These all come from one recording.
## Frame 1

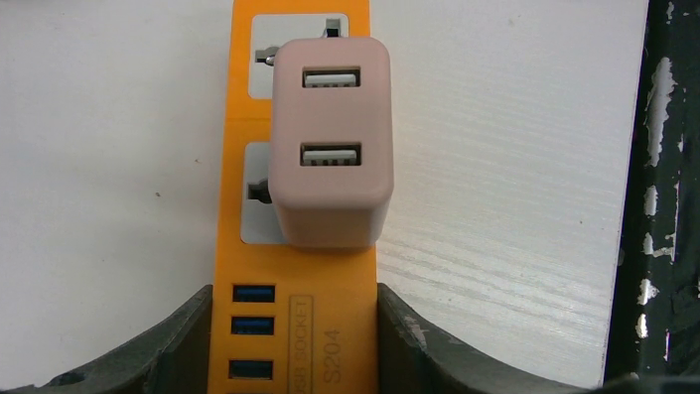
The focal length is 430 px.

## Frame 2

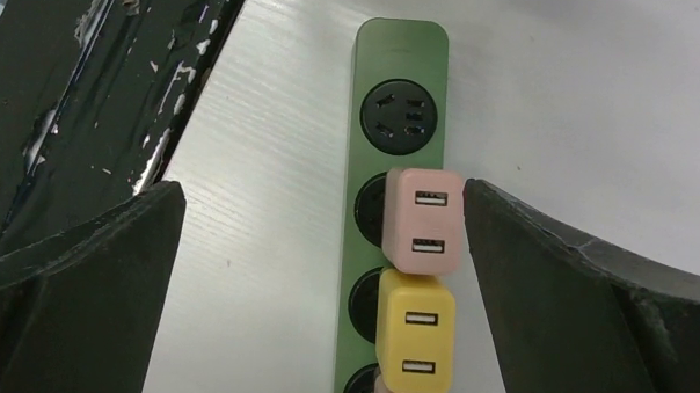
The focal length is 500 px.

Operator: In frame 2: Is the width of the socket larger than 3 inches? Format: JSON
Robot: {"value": false}
